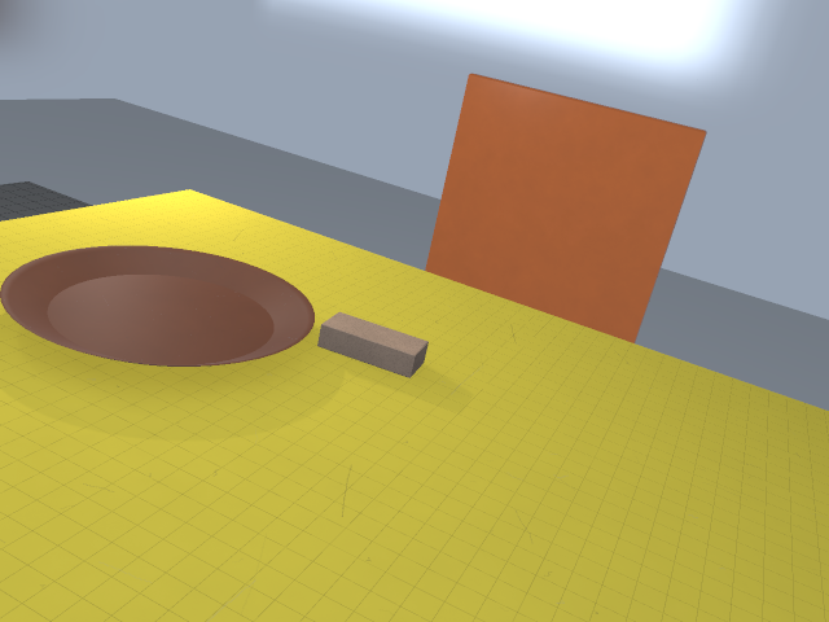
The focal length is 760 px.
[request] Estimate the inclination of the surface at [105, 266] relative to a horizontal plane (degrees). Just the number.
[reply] 28
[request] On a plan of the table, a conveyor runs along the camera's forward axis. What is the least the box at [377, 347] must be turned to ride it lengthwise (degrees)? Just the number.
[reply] 75
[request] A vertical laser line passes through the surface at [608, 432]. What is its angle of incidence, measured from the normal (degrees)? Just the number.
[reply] 0
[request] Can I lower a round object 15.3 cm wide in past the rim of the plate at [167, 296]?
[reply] yes
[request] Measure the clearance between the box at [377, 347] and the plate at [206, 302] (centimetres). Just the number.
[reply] 0.7
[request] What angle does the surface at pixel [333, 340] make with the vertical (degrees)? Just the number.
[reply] 0
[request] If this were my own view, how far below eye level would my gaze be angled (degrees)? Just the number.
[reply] 21
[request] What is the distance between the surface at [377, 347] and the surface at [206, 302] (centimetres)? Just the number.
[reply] 18.5
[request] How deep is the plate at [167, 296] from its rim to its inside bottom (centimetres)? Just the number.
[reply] 1.9
